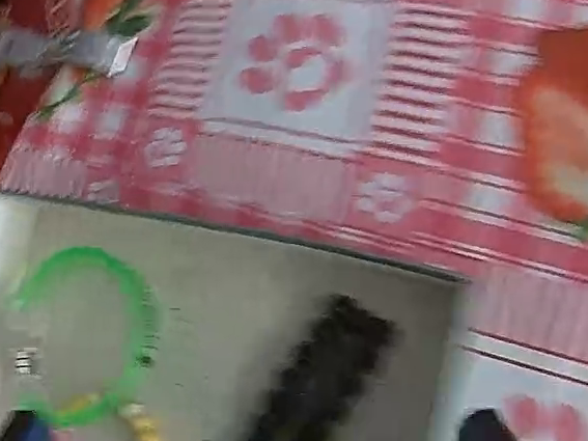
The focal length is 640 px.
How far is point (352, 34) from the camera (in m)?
0.245
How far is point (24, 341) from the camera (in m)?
0.286
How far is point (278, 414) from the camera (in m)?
0.226
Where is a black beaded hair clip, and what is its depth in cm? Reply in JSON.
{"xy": [346, 345], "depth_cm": 22.0}
